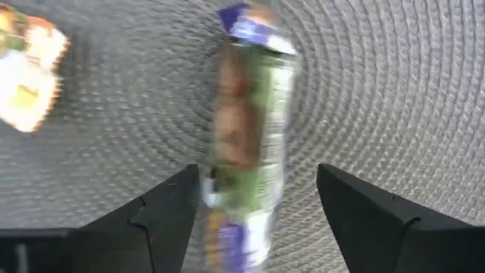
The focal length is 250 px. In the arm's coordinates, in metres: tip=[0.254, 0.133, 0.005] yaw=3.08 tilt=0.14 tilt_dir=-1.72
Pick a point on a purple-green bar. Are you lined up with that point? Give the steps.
Purple-green bar: pixel (250, 136)
Spot straight below the gripper: (265, 178)
Gap right in the picture ≈ -0.007 m
Gap up in the picture ≈ 0.019 m
Picture right, in the arm's axes = (cos(yaw), sin(yaw)) = (cos(3.08), sin(3.08)) = (-0.998, 0.062)
Picture up, in the arm's axes = (-sin(yaw), cos(yaw)) = (-0.062, -0.998)
Move = gap right · picture right + gap up · picture up = -0.007 · (-0.998, 0.062) + 0.019 · (-0.062, -0.998) = (0.006, -0.019) m
New position = tip + move = (0.254, 0.133) + (0.006, -0.019) = (0.260, 0.114) m
Length of the move = √(0.006² + (-0.019)²) = 0.01992 m
Lined up (within 0.02 m)? 0.01992 < 0.02, so yes
